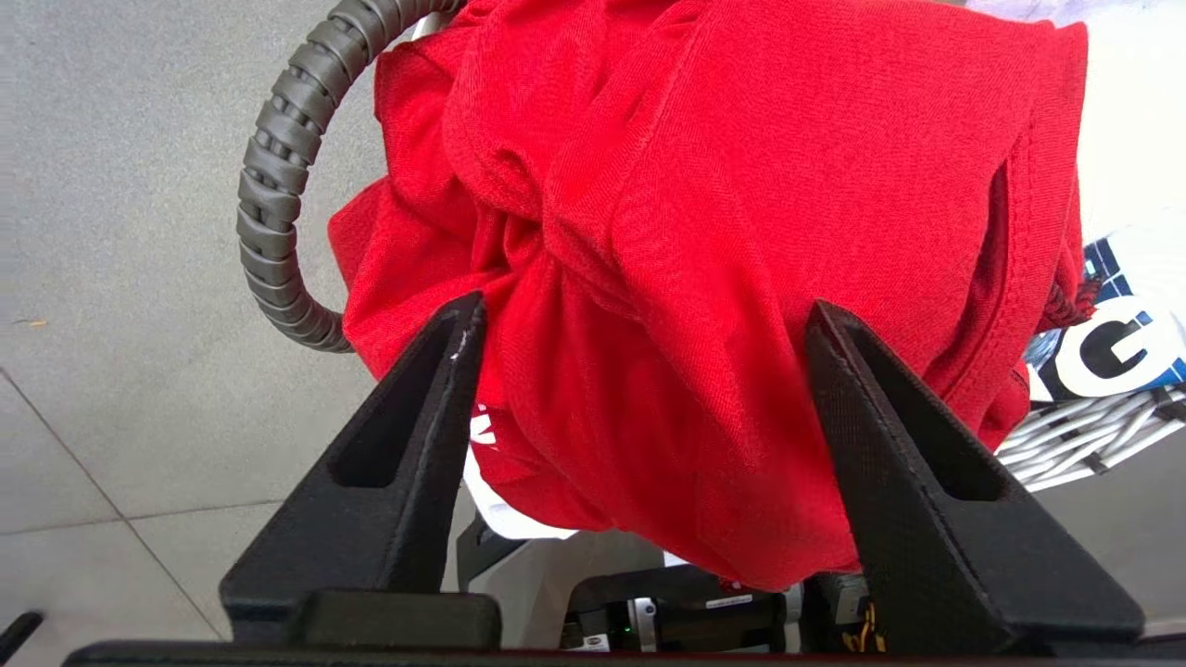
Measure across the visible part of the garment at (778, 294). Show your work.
Real size ≈ 16.2 cm
Endpoints: (348, 287), (1047, 299)
Size in the image = √((1047 - 348)² + (299 - 287)²) = 699 px
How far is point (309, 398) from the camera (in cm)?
64.7
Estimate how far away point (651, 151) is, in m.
0.111
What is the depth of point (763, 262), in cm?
11.3
